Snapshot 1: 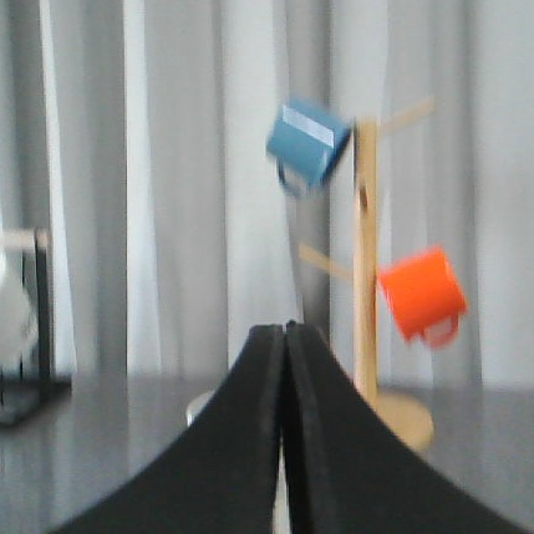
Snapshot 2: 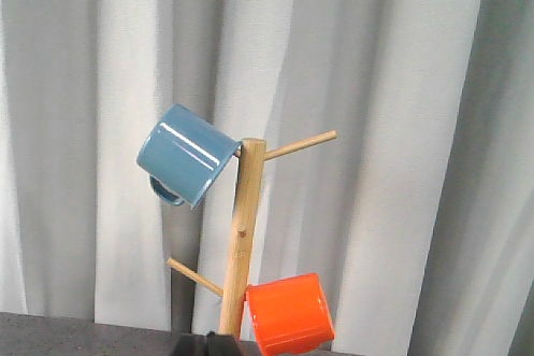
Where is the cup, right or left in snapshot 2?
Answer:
Left
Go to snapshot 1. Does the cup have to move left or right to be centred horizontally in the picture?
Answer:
Left
